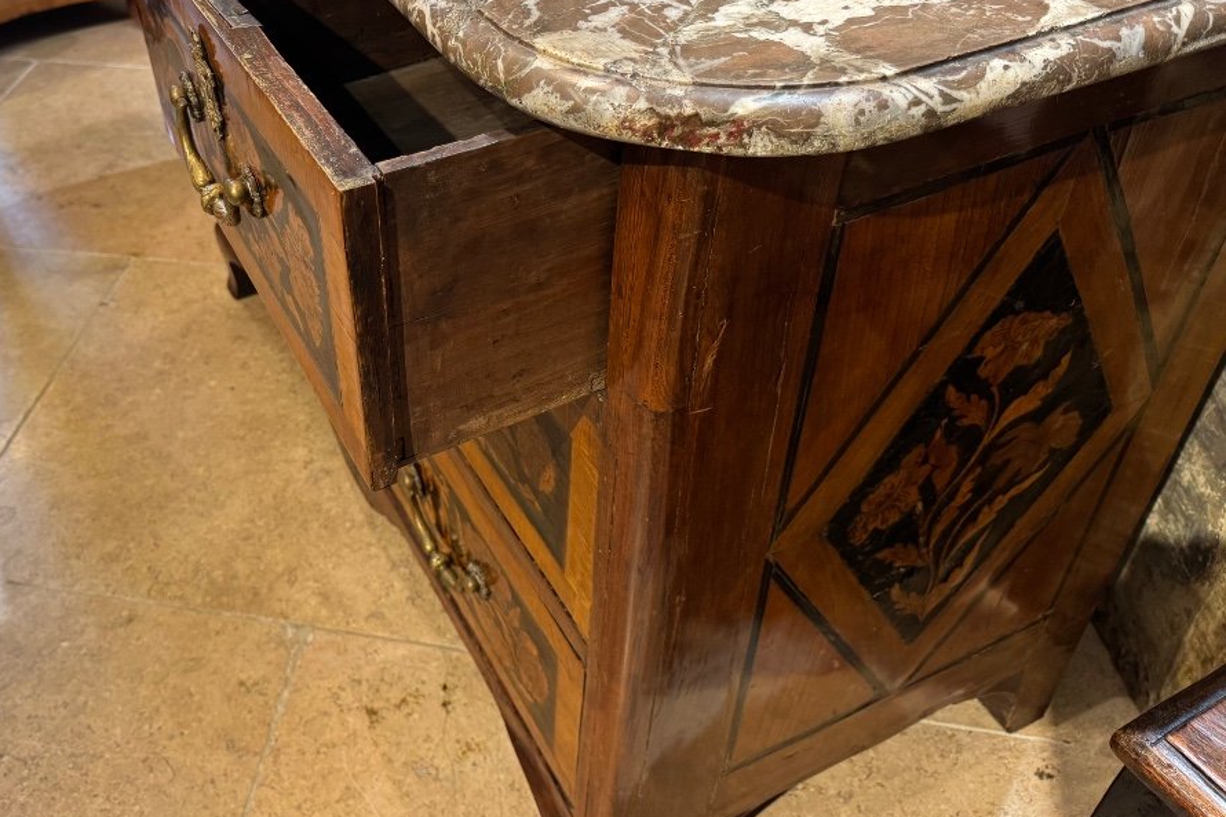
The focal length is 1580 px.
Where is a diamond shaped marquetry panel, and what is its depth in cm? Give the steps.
Location: (951, 436)
Edge pixels: (766, 752), (1104, 138)
Span in pixels = sqrt((1104 - 766)^2 + (752 - 138)^2) = 701 px
Actual span: about 44.5 cm
Distance = focal length * actual span / span in pixels = 1580 * 44.5 / 701 = 100.3 cm
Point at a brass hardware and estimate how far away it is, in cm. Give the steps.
Location: (211, 115)
Edge pixels: (190, 39), (237, 223)
Span in pixels = sqrt((237 - 190)^2 + (223 - 39)^2) = 190 px
Actual span: about 12.6 cm
Distance = focal length * actual span / span in pixels = 1580 * 12.6 / 190 = 104.8 cm
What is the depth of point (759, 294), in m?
0.843
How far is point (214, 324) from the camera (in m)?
1.875
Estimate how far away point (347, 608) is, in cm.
149.8
